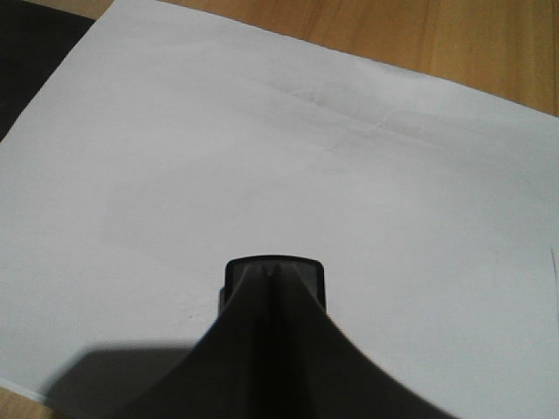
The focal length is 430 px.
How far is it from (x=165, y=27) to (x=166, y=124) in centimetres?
7.0

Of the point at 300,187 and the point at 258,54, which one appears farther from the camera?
the point at 258,54

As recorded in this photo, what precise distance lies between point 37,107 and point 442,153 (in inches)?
8.09

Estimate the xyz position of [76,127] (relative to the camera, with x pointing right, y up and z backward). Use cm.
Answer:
(-9.7, 3.2, -21.9)

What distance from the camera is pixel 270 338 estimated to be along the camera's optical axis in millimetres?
100

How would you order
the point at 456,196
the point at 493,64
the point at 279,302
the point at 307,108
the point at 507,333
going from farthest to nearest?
the point at 493,64 → the point at 307,108 → the point at 456,196 → the point at 507,333 → the point at 279,302

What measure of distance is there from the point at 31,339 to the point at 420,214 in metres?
0.17

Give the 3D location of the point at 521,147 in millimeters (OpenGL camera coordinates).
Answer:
(126, 22, -220)

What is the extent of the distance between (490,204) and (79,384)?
191 millimetres

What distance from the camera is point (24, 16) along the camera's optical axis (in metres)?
0.25

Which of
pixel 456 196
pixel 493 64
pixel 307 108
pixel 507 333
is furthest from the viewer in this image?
pixel 493 64

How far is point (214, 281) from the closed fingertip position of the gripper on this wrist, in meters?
0.07

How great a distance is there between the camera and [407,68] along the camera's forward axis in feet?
0.80

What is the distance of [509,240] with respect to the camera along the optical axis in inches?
7.73

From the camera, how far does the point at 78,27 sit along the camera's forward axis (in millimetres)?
248

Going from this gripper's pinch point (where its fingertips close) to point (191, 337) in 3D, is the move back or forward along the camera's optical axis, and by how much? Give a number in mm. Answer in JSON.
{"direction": "forward", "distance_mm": 53}

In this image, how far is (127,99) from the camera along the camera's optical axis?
0.23 meters

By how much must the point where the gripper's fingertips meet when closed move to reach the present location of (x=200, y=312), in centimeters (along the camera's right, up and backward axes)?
(-2.9, -1.9, -5.7)

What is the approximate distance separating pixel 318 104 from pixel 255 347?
0.556ft

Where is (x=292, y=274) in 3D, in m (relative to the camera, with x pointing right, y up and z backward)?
(0.006, -0.021, -0.111)

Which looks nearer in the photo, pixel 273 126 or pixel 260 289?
pixel 260 289

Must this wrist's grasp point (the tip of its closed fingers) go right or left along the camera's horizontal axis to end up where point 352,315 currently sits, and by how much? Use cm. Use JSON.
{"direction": "right", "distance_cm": 3.3}

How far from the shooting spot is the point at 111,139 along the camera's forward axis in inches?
8.49

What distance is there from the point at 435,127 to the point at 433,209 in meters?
0.05

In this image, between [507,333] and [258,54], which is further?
[258,54]

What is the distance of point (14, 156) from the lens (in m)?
0.21

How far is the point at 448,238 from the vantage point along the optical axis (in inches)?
7.69
